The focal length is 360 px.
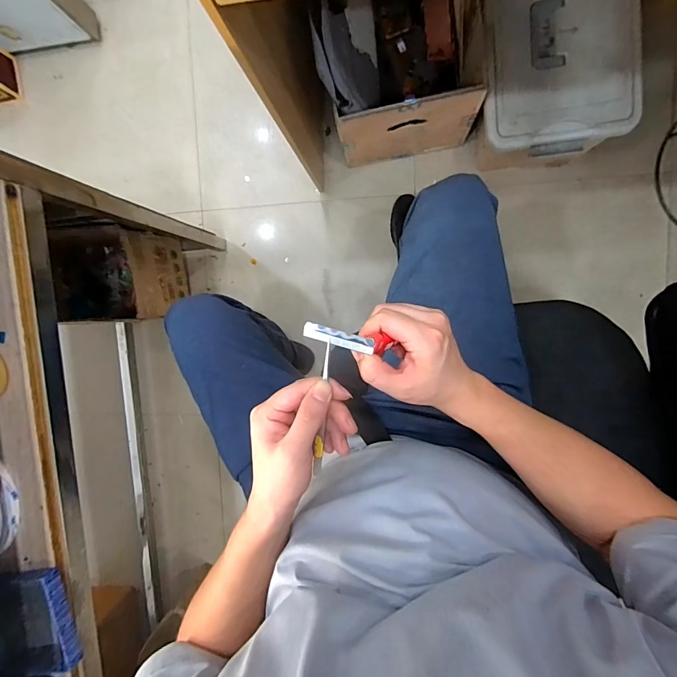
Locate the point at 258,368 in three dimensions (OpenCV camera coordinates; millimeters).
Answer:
(-120, 45, 542)

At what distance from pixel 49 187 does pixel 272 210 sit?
570 mm

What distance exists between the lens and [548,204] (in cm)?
90.4

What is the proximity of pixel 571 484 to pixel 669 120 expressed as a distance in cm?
101.0

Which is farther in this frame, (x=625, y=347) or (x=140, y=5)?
(x=140, y=5)

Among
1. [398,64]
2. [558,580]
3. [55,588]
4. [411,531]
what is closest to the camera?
[558,580]

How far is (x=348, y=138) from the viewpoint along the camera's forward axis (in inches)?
31.95

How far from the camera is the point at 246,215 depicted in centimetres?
102.0

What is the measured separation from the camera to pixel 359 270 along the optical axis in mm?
999

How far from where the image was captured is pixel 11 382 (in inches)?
18.18

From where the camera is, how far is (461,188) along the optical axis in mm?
474

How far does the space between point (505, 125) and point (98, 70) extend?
43.89 inches

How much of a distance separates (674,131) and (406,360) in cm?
104.2

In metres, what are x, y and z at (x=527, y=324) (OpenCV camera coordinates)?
(0.278, -0.020, 0.535)

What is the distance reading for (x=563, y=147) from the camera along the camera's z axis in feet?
2.464

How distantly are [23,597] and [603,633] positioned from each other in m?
0.642

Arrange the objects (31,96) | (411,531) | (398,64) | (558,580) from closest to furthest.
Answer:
(558,580) → (411,531) → (398,64) → (31,96)

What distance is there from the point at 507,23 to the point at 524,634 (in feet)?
3.161

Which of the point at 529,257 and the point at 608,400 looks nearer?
the point at 608,400

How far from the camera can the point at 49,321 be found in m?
0.492

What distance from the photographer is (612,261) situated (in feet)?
2.992

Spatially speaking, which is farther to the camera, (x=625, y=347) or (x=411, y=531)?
(x=625, y=347)

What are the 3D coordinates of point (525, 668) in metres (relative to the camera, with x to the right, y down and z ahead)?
(0.103, 0.181, 0.199)
